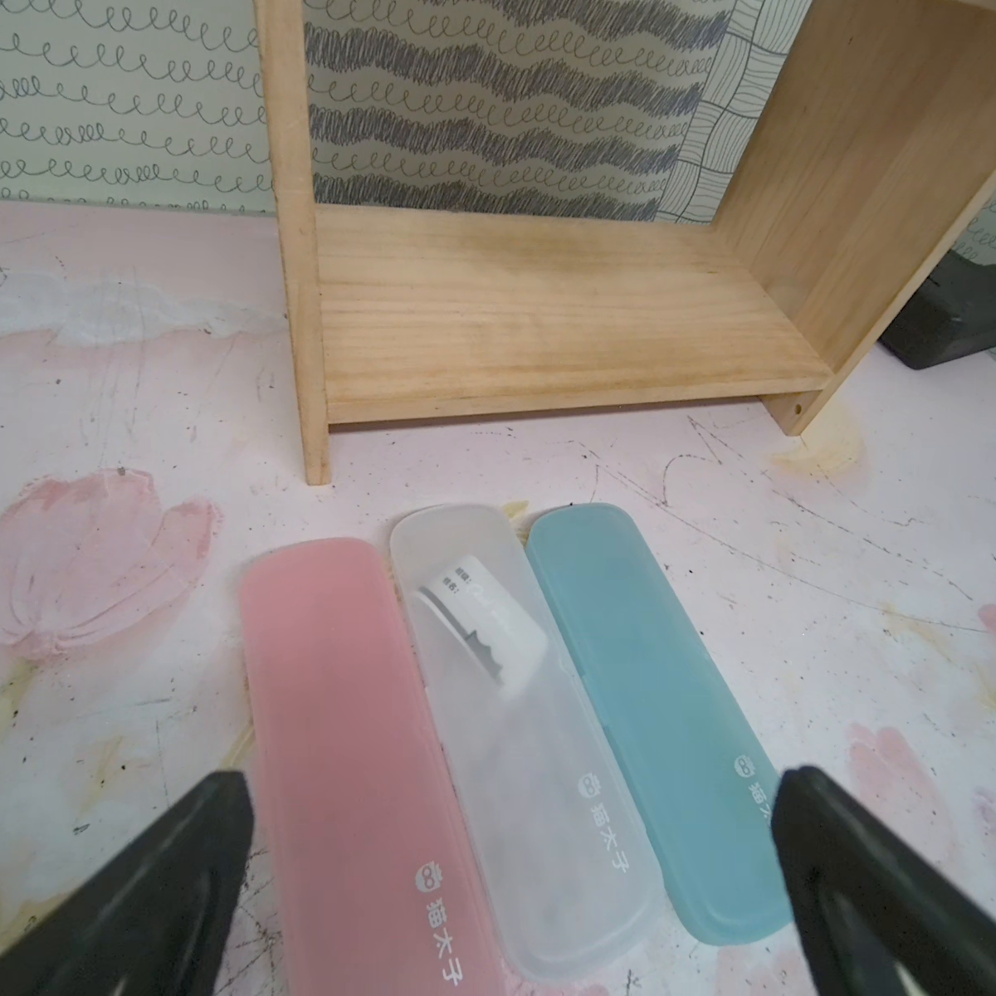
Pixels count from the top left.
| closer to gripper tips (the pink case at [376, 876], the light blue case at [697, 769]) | The pink case. |
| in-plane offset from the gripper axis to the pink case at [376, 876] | Left by 5.4 cm, down by 14.4 cm. |
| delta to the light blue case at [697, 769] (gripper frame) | Right by 9.0 cm, down by 15.0 cm, forward by 12.1 cm. |
